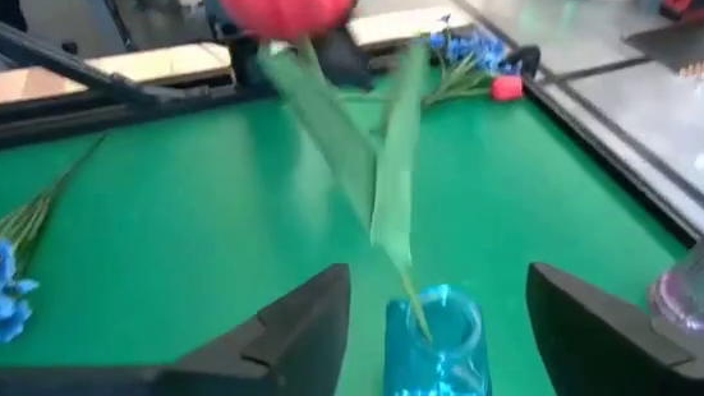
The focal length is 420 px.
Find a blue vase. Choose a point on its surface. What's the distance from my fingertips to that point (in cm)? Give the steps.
Where the fingertips would meet: pixel (439, 286), depth ≈ 10.9 cm
Blue vase: pixel (435, 372), depth ≈ 25.1 cm
Ahead = object depth − fingertip depth = 25.1 − 10.9 = 14.2 cm
Right of the fingertips ≈ 1.1 cm
Down from the fingertips ≈ 7.6 cm
Total distance = √(ahead² + right² + down²) = √(14.2² + 1.1² + 7.6²) = 16.1 cm
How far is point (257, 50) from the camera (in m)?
0.542
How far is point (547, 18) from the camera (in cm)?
289.4
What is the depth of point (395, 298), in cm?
39.7
